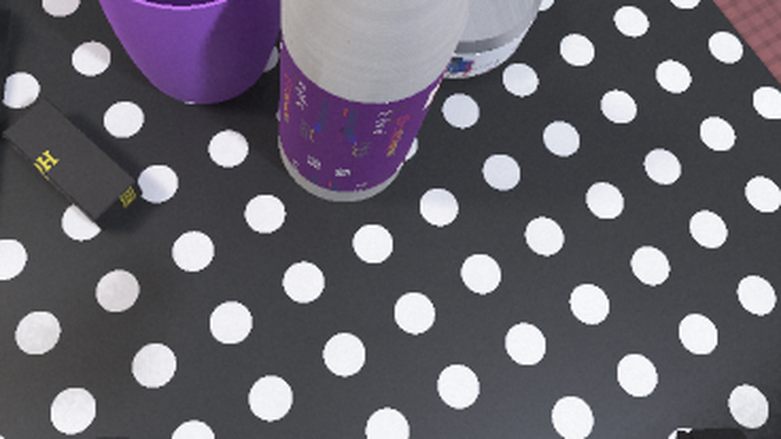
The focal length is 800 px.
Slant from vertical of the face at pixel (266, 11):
2°
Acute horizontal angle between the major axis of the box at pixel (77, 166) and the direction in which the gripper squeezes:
42°
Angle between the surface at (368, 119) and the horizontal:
90°
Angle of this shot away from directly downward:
18°
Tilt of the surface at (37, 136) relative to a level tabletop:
0°
